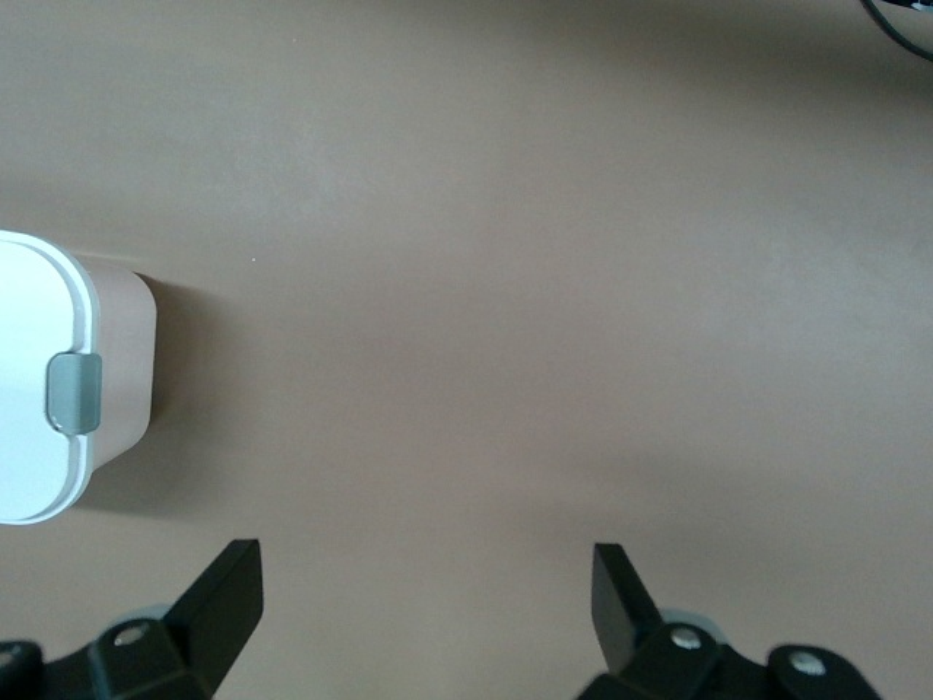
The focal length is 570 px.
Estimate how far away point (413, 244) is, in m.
0.580
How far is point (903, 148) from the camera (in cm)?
56.0
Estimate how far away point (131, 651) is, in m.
0.102
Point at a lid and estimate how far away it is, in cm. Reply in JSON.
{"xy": [50, 365], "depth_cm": 44.3}
